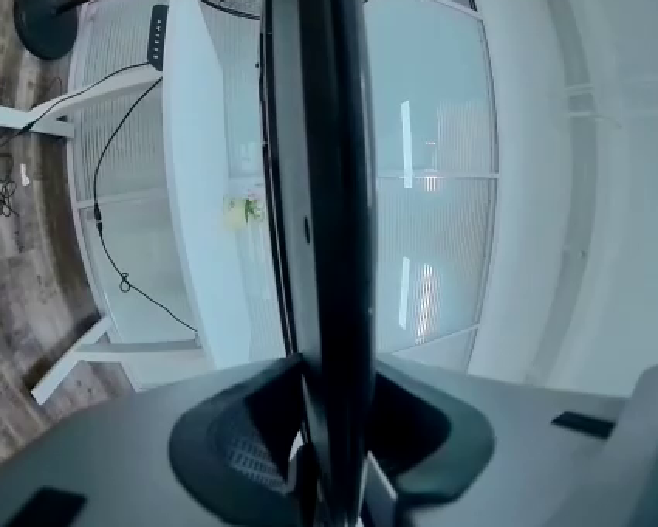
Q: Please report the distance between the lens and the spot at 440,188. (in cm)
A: 114 centimetres
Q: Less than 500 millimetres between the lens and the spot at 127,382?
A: No
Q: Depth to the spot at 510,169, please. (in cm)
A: 119 centimetres
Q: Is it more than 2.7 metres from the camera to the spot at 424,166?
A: No
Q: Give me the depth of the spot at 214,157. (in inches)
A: 25 inches
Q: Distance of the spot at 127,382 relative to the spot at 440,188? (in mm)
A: 2025 millimetres
